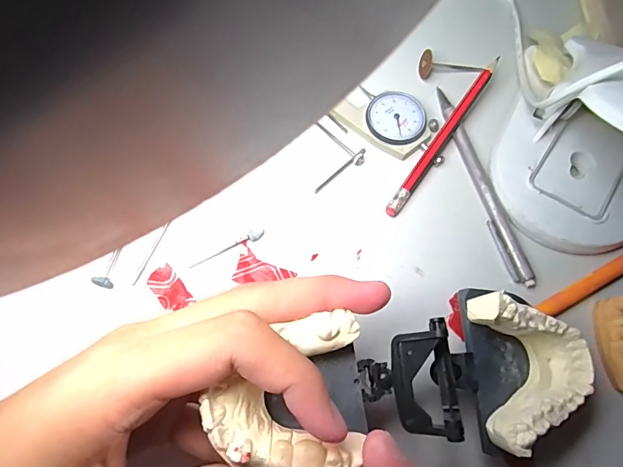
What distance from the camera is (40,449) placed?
117 millimetres

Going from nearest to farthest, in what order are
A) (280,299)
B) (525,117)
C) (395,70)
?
(280,299)
(525,117)
(395,70)

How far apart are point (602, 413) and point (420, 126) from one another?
184 millimetres

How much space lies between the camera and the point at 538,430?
169mm

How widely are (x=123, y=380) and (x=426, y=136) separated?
0.708ft

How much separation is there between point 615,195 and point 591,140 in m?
0.036

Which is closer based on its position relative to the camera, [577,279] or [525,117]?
[577,279]

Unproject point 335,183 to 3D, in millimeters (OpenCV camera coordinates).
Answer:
(15, -31, 253)

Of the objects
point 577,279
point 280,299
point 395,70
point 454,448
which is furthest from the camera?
point 395,70

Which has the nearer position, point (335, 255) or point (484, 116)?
point (335, 255)

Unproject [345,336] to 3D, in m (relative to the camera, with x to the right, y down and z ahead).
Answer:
(0.013, 0.040, 0.157)

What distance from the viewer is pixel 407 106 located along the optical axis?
0.858ft

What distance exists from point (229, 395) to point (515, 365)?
13.8 cm

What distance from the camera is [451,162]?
259 mm

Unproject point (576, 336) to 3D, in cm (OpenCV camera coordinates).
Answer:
(12.4, 4.8, 19.1)

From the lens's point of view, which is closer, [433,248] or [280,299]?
[280,299]

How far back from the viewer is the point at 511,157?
249 mm

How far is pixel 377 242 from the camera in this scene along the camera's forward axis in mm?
240

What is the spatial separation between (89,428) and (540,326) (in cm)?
18.0

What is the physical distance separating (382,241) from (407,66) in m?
0.134

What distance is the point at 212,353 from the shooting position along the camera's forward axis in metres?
0.123

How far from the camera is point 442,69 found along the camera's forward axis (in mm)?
285

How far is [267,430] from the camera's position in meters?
0.144
